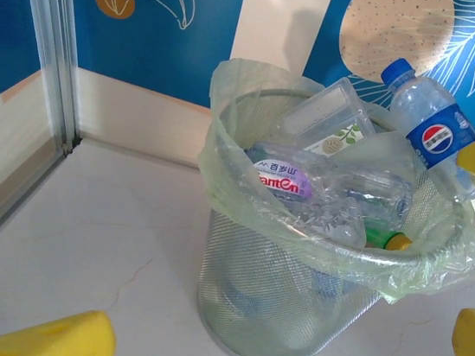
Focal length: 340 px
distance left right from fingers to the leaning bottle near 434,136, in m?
Right by 0.147 m

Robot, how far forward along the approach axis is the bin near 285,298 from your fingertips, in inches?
Approx. 7.0 in

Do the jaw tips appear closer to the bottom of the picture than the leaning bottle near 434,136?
Yes

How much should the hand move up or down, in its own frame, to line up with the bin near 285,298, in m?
Down by 0.146 m

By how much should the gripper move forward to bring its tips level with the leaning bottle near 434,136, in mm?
Approx. 251 mm

